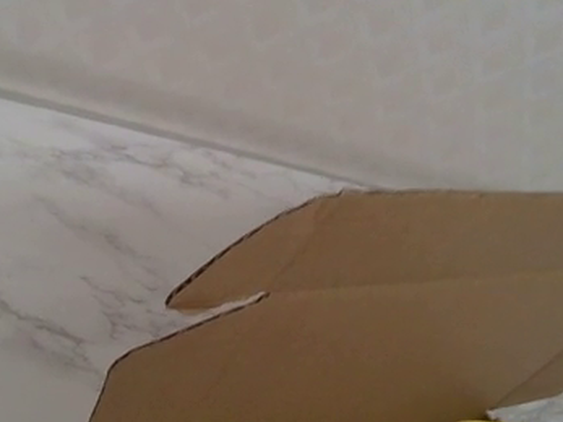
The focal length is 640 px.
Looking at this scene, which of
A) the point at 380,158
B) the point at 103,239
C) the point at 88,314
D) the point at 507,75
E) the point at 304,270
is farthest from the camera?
the point at 380,158

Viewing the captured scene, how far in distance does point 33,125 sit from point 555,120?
528 millimetres

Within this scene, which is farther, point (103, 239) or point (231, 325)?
point (103, 239)

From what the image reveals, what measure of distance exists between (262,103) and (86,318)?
11.79 inches

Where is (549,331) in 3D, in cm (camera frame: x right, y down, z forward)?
(14.2, 6.6, 35.9)

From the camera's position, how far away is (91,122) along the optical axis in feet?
1.831

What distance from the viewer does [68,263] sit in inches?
17.16

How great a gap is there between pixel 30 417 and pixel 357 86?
432 mm

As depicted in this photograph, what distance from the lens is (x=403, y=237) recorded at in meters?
0.206

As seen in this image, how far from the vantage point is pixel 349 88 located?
0.632 meters

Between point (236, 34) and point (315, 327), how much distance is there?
0.392 metres

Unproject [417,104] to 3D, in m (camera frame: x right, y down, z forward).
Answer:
(0.132, -0.104, 0.663)

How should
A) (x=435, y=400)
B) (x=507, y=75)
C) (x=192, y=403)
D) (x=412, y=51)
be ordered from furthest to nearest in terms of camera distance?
(x=507, y=75)
(x=412, y=51)
(x=435, y=400)
(x=192, y=403)

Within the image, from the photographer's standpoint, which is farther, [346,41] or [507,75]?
[507,75]

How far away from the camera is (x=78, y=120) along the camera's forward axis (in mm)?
551

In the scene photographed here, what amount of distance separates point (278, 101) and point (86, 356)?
0.332 metres

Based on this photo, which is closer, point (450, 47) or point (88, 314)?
point (88, 314)

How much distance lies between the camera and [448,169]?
741 mm

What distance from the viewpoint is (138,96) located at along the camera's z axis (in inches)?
23.45

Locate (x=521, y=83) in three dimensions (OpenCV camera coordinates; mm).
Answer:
(231, -123, 666)

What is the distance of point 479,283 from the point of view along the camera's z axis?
10.42 inches

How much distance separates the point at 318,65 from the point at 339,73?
0.024 m

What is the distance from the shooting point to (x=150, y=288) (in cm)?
45.5
